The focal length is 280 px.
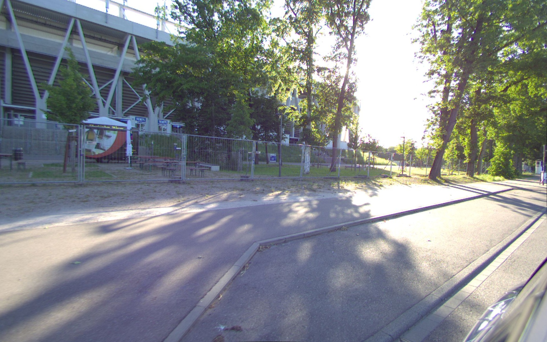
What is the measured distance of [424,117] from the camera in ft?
79.7

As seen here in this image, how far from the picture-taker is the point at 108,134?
22513mm

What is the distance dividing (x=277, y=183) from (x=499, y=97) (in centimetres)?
2424

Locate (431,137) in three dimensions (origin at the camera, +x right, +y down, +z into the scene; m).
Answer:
(11.75, -2.13, 20.52)

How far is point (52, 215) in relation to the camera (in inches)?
218

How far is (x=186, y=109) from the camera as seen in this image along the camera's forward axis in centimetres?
2522

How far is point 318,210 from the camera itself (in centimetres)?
742

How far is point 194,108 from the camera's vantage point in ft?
82.7

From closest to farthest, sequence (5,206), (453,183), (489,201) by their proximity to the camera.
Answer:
(5,206) < (489,201) < (453,183)

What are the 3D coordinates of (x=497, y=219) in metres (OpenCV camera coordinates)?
(6.49, 1.41, 8.06)

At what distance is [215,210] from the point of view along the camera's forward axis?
6.81 m

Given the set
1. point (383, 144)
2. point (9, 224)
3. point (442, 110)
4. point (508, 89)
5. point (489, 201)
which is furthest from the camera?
point (383, 144)

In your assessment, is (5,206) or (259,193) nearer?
(5,206)

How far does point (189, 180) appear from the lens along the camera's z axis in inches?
506

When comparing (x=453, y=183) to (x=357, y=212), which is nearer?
(x=357, y=212)

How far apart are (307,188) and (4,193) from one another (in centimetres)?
967

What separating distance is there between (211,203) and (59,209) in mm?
3282

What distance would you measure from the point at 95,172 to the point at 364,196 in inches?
495

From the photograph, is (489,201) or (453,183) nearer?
(489,201)

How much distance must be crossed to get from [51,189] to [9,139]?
3476 centimetres

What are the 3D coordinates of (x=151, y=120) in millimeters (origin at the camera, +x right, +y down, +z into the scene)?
(-21580, -8235, 51467)

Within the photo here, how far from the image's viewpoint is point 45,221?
511 cm

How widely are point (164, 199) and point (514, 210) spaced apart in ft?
37.8
